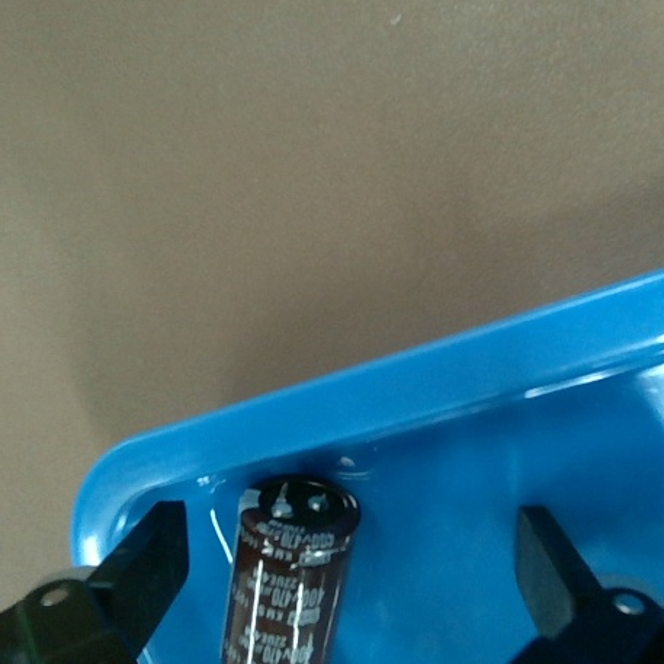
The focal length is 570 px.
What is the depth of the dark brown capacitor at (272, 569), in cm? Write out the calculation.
Physical size ≈ 2.6 cm
Edges: (234, 565), (344, 579)
Size in the image = sqrt((344 - 234)^2 + (579 - 565)^2) = 111 px
Depth = focal length * physical size / size in the image = 570 * 2.6 / 111 = 13.4 cm
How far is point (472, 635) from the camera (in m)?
0.150
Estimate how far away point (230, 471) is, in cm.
12.8
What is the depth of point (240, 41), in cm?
14.0
